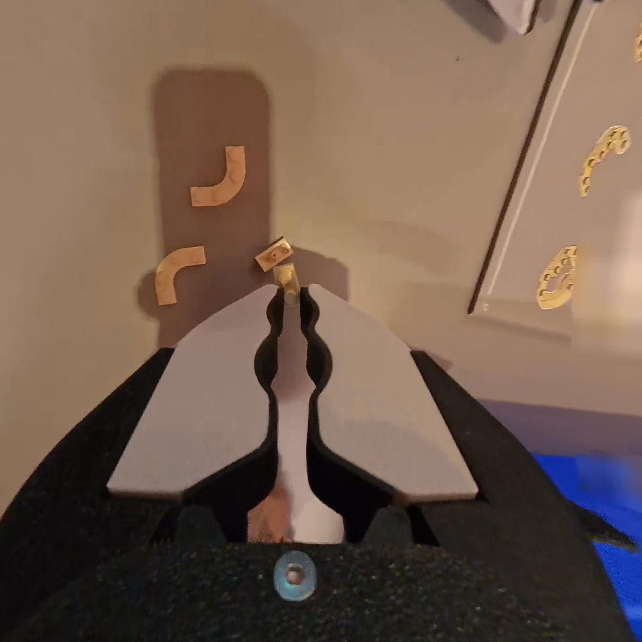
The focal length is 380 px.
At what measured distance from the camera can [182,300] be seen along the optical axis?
171 millimetres

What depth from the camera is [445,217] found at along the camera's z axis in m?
0.185

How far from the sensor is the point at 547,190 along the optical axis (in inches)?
7.43

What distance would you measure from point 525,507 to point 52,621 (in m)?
0.070

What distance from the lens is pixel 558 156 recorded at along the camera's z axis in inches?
7.29

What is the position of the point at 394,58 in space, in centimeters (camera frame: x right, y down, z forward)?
(3.0, -11.3, 16.3)

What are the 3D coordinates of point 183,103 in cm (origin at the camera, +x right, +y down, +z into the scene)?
(-5.9, -9.1, 15.1)

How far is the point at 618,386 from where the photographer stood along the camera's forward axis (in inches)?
8.99

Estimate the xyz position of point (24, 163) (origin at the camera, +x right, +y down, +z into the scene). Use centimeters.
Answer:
(-12.3, -6.5, 14.5)

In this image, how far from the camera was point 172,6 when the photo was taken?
142mm

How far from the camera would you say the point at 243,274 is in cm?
17.3

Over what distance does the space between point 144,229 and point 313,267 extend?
78 millimetres

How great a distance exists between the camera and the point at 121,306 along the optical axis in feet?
0.543

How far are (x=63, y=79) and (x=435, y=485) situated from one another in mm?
190

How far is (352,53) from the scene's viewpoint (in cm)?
15.9

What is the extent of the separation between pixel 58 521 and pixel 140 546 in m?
0.015
